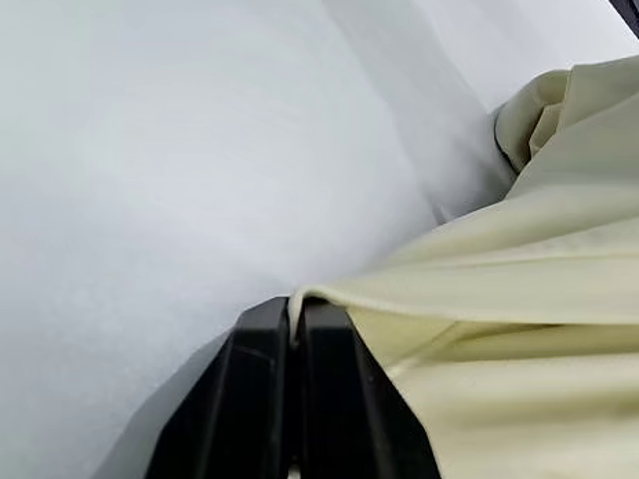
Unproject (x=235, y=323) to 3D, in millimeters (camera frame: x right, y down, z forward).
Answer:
(-18, 18, 89)

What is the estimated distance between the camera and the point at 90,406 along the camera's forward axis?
7.4 cm

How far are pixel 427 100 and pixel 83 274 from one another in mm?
170

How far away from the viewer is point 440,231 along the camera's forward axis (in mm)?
129

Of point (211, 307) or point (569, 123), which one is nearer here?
point (211, 307)

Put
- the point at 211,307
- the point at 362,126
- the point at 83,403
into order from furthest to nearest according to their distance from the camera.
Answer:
the point at 362,126 > the point at 211,307 > the point at 83,403

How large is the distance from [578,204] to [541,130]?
93 mm

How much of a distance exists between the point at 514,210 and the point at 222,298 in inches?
3.58

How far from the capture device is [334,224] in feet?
0.425

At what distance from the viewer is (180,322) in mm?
90

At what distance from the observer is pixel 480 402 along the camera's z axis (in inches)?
4.27

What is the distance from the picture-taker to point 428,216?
16.5 cm

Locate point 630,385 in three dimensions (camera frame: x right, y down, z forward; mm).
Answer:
(82, 39, 112)

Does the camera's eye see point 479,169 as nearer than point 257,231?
No

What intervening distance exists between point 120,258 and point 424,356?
78 mm

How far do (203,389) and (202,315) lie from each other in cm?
2.5

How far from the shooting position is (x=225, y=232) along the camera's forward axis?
107 millimetres

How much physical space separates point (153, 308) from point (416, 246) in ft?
0.241

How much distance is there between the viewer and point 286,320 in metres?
0.094

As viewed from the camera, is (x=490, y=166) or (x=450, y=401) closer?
(x=450, y=401)

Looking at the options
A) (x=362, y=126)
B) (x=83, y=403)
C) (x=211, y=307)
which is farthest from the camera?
(x=362, y=126)

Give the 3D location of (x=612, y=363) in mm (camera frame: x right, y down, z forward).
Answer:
(76, 33, 111)

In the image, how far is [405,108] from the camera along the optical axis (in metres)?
0.189
